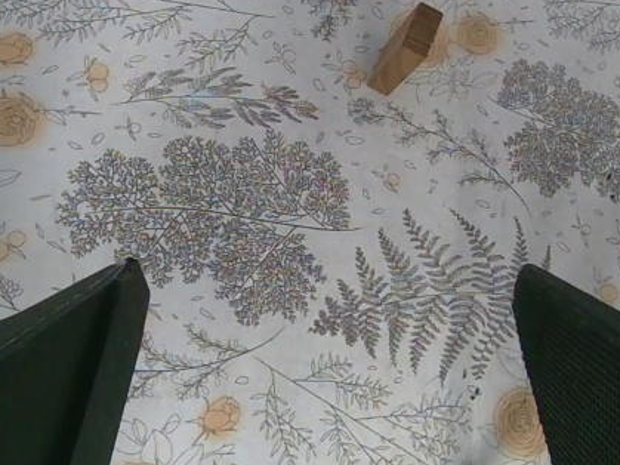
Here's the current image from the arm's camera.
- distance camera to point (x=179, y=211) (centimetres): 34.3
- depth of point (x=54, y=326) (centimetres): 10.5
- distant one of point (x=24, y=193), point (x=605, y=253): point (x=605, y=253)
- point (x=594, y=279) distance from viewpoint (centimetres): 39.3
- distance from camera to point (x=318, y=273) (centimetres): 35.6
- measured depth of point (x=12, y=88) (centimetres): 33.3
